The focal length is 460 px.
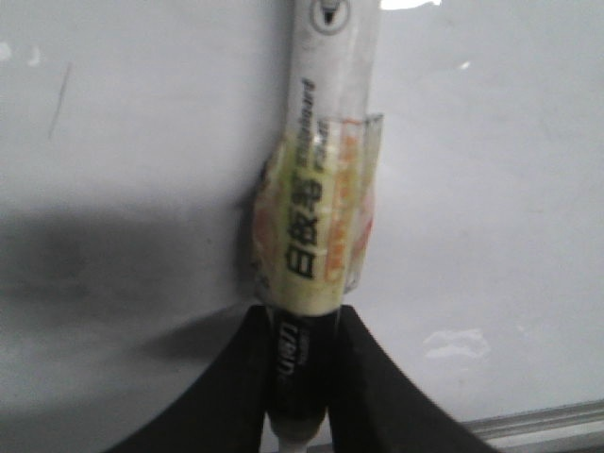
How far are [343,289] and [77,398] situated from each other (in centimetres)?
9.0

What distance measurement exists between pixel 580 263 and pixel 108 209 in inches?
5.14

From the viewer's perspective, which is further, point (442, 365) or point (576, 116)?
point (442, 365)

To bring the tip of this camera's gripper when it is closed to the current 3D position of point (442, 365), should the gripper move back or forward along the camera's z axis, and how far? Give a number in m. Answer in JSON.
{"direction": "forward", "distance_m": 0.033}

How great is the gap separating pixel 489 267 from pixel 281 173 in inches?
2.94

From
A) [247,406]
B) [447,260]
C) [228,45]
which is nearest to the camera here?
[247,406]

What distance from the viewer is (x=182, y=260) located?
118 mm

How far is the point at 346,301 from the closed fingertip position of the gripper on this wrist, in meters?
0.021

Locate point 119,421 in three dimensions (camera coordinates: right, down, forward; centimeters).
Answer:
(-5.6, 6.5, 14.2)

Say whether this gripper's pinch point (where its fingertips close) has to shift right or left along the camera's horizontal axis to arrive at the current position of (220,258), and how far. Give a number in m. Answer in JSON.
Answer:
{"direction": "left", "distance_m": 0.021}

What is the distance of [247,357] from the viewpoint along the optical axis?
0.285 feet

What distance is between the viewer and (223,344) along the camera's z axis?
0.133 m

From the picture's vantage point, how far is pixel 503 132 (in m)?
0.113

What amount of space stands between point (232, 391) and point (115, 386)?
0.249ft

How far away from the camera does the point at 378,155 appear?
0.349ft

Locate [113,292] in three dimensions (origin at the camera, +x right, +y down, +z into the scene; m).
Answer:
(-0.049, 0.022, 0.120)

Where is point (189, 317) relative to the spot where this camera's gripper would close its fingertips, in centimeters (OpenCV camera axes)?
(-3.1, -0.3, 1.1)

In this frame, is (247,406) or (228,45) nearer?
(247,406)

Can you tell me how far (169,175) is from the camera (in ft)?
0.353

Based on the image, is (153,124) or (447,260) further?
(447,260)

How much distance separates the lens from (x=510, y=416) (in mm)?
168

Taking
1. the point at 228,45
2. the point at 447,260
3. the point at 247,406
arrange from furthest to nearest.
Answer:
the point at 447,260
the point at 228,45
the point at 247,406

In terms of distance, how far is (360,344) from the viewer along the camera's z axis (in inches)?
3.62

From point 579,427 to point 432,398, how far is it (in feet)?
0.202

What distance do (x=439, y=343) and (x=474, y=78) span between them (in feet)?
0.265

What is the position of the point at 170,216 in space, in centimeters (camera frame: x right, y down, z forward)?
(-3.2, 0.2, 11.3)

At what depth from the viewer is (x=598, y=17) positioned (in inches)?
4.04
